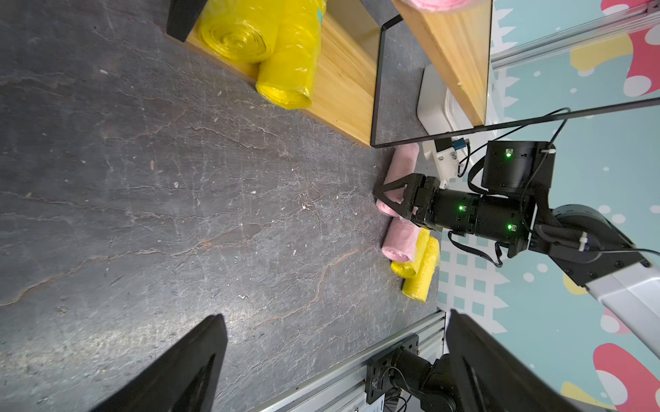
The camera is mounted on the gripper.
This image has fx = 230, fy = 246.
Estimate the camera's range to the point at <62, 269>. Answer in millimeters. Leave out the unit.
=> 151
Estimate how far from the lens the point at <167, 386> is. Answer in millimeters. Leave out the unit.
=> 70
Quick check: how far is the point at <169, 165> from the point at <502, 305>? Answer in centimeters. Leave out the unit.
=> 76.2
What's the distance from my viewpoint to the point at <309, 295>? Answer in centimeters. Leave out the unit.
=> 30.3
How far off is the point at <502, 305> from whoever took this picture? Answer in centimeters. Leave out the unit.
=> 59.8
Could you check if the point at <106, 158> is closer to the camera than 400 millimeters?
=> Yes.
